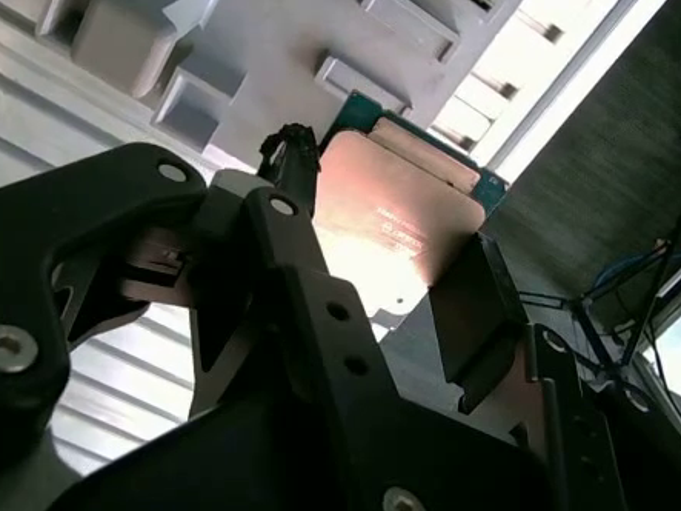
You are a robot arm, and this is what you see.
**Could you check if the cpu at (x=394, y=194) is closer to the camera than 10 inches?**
Yes.

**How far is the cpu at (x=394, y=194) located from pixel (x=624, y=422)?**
About 2.8 inches apart.

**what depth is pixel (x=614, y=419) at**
4.4 inches, roughly.

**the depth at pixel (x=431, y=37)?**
It's 13.1 inches away.

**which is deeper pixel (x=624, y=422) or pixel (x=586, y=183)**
Pixel (x=586, y=183) lies farther out.

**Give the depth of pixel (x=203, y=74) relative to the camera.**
I'd say 12.8 inches.

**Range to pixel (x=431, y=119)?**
Around 14.4 inches.

